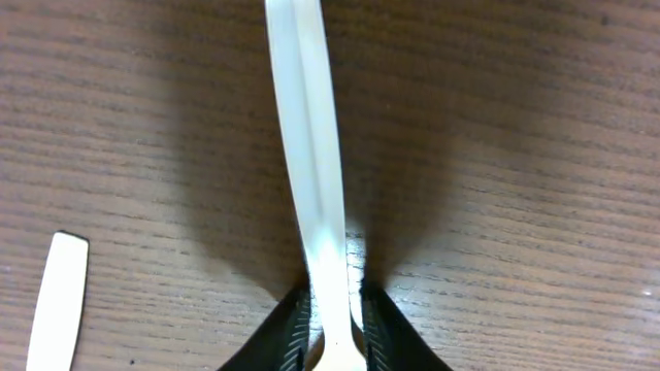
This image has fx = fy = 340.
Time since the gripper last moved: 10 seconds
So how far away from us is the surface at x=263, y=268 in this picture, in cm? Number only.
9.0
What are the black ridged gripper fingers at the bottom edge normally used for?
Gripping and holding objects
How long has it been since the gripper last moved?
It has been 10 seconds since the gripper last moved.
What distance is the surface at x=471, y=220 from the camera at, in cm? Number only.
8.5
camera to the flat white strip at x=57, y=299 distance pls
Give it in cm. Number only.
9.4
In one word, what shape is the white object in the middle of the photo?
Elongated
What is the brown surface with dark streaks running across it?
It is a surface with a wood grain look, probably a tabletop.
